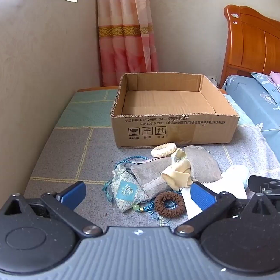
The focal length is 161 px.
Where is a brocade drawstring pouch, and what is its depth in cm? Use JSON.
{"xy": [127, 192], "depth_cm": 23.4}
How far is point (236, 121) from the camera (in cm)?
27.5
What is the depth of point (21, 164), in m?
0.268
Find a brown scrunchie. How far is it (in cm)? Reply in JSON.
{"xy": [169, 204], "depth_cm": 23.4}
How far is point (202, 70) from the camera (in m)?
1.201
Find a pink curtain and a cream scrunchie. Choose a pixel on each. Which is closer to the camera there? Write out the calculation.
Pink curtain: pixel (127, 43), depth ~ 74.3 cm
Cream scrunchie: pixel (164, 149), depth ~ 28.3 cm
Comparison: 28.3 < 74.3
Closer: cream scrunchie
